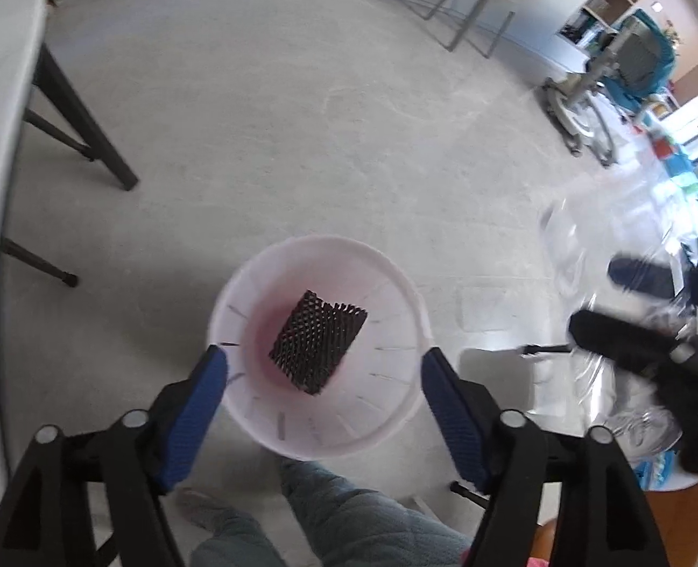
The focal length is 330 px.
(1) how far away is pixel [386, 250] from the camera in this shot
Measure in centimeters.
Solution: 97.2
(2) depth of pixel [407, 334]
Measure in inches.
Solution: 16.2
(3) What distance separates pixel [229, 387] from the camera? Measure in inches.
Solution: 13.7
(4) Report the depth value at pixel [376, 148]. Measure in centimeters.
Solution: 104.5
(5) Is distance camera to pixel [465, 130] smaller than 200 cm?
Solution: yes
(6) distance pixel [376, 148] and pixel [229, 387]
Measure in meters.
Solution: 0.930
